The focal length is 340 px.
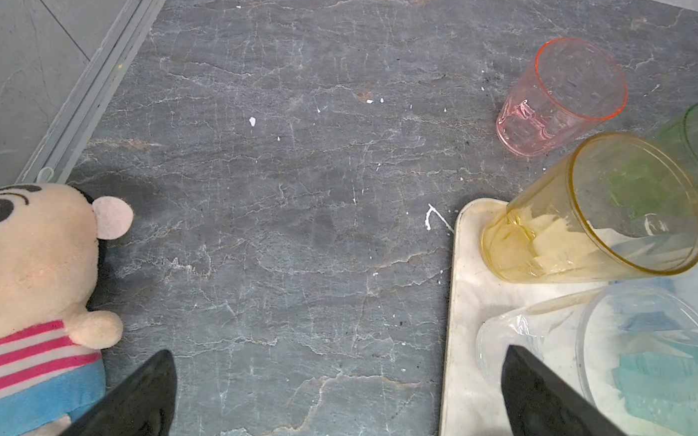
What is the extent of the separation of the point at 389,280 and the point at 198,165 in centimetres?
21.0

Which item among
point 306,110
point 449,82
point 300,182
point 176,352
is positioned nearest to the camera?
point 176,352

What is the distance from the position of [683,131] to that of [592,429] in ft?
1.10

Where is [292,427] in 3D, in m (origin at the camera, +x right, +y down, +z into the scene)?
(-0.044, 0.150, 0.274)

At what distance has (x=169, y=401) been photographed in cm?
9.7

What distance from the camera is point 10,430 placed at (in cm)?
20.0

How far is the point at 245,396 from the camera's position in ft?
0.91

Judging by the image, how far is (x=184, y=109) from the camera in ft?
1.10

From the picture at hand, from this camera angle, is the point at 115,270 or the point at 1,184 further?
the point at 1,184

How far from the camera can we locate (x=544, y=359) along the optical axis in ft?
0.68

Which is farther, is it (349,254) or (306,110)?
(306,110)

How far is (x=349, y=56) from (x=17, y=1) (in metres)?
0.33

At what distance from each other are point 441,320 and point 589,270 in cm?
12.8

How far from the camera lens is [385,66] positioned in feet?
1.24

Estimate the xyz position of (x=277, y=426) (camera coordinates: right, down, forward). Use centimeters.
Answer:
(-5.6, 14.9, 27.4)

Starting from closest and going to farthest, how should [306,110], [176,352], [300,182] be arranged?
[176,352], [300,182], [306,110]

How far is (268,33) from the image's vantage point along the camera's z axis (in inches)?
14.70

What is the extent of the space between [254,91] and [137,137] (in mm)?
125

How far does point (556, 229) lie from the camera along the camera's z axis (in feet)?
0.70

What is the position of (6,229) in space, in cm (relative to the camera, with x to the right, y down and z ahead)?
(-21.7, 0.6, 20.8)

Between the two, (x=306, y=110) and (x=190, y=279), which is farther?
(x=306, y=110)

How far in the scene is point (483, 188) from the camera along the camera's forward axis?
34.9cm

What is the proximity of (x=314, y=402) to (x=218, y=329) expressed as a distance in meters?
0.10
